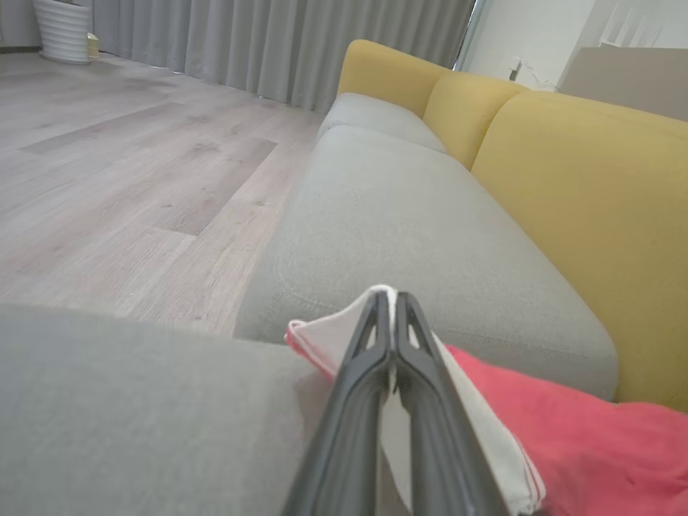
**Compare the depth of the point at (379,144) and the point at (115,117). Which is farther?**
point at (115,117)

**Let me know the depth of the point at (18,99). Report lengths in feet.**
5.7

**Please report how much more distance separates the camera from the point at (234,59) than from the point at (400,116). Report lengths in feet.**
4.4

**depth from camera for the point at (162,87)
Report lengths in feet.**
8.9

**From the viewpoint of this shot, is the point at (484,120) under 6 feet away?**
Yes

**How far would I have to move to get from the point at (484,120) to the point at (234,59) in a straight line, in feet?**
8.9

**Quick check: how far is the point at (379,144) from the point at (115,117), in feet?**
4.8

